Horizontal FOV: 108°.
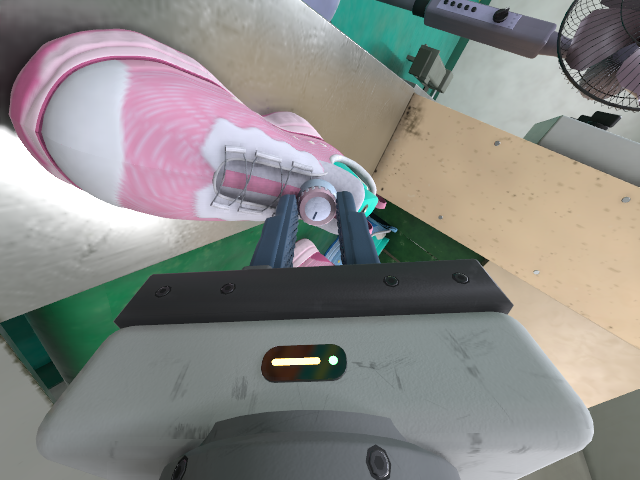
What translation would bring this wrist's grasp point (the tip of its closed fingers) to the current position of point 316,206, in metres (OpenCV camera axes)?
(0.000, 0.001, -0.002)

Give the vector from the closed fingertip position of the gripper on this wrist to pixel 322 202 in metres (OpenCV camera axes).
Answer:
(0.004, -0.002, -0.003)

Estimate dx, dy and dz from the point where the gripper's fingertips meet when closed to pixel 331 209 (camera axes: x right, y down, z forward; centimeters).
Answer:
(1.0, 0.2, 0.0)

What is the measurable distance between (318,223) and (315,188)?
0.03 m

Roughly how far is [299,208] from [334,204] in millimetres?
24

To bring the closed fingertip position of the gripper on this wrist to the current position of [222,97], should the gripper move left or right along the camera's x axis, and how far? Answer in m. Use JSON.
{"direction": "left", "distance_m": 0.051}

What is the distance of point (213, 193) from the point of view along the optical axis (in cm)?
13.8

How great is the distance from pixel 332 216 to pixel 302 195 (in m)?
0.03

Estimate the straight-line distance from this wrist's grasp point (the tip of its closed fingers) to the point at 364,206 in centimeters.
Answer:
5.5

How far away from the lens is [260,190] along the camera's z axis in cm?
15.4

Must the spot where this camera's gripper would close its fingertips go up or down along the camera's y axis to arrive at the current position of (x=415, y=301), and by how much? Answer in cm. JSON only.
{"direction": "down", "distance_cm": 4.1}

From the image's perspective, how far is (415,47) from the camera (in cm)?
222.0

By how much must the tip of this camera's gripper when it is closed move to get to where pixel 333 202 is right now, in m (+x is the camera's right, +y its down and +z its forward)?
(0.011, -0.002, -0.002)

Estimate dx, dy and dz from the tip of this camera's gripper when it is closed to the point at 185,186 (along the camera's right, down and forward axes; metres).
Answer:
(-0.069, -0.005, -0.038)

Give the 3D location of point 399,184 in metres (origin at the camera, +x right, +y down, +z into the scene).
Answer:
(0.200, -0.140, 0.591)

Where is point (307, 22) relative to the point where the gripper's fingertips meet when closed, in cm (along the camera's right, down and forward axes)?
(-0.9, -16.3, 4.0)

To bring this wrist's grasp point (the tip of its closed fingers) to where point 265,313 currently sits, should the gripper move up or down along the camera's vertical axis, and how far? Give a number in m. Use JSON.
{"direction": "down", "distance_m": 0.044}

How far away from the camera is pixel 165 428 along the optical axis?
0.04m

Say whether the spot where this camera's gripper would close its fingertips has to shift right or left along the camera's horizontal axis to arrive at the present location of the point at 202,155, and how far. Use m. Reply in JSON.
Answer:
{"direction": "left", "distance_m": 0.058}

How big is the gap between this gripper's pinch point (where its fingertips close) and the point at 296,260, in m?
0.31
